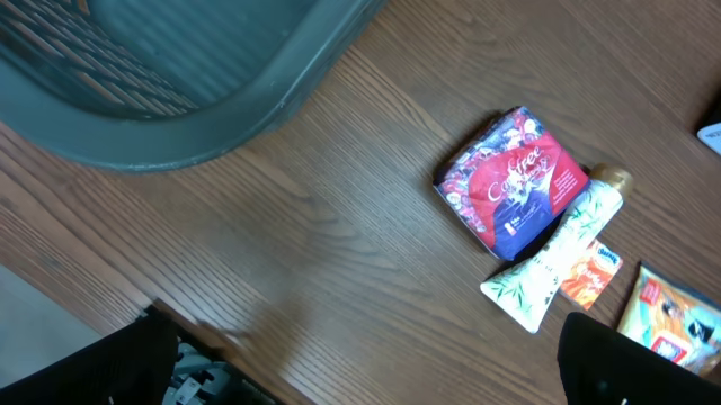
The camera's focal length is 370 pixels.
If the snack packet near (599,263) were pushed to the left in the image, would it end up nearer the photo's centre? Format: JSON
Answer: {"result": "yes"}
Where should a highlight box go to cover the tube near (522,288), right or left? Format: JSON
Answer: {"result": "right"}
